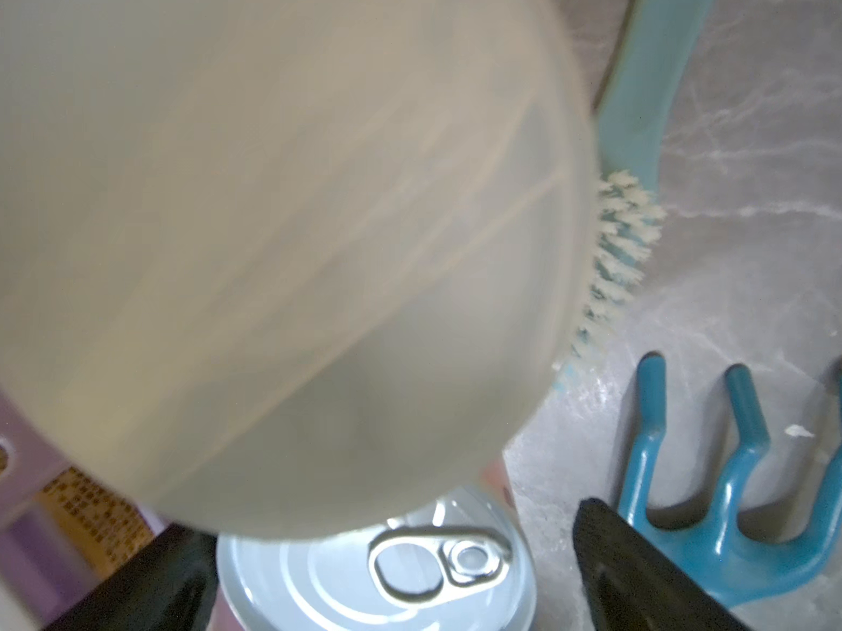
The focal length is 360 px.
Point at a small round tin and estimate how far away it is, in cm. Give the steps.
Pixel: (439, 569)
Endpoints: (217, 558), (531, 558)
Size in the image = 531 - 217 = 314 px
Real size ~ 7.5 cm
Depth = focal length * real size / size in the image = 360 * 7.5 / 314 = 8.6 cm
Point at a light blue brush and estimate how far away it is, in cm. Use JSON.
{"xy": [668, 11], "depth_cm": 9.9}
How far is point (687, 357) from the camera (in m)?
0.128
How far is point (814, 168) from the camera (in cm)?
10.8
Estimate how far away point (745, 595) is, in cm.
14.0
